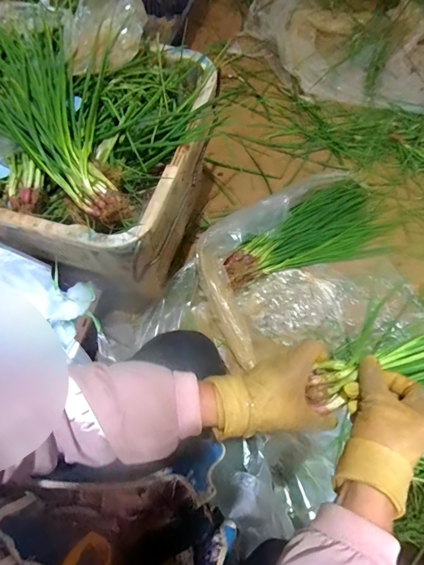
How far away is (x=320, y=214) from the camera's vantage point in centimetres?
94.8

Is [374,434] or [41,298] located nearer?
[374,434]

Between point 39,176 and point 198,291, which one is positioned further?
point 198,291

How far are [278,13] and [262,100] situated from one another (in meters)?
0.335

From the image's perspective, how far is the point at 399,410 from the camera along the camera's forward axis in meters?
0.304

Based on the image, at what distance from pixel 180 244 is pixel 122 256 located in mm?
337

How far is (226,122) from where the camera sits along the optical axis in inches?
43.16

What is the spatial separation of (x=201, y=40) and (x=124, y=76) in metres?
0.740

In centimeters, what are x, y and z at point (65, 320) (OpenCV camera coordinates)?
(-32.3, 8.4, 80.3)

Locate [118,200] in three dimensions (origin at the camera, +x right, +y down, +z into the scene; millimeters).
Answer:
(-152, -133, 590)

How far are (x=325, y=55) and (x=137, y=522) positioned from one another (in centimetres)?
135.9

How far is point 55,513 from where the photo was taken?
36.6 cm

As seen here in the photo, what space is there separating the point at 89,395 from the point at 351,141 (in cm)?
106.1

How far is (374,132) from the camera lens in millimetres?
1088

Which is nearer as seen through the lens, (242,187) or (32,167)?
(32,167)

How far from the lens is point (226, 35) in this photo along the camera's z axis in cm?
131.2

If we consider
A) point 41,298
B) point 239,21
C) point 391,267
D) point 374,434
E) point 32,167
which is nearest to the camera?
point 374,434

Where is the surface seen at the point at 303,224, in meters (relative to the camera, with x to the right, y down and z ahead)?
(0.234, -0.148, 0.929)

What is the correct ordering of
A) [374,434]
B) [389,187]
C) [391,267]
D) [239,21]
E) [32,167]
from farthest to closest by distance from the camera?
1. [239,21]
2. [389,187]
3. [391,267]
4. [32,167]
5. [374,434]

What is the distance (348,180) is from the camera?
1002mm

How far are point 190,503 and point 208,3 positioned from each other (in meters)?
1.575

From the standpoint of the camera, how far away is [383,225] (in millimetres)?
970

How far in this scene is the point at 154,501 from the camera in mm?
407
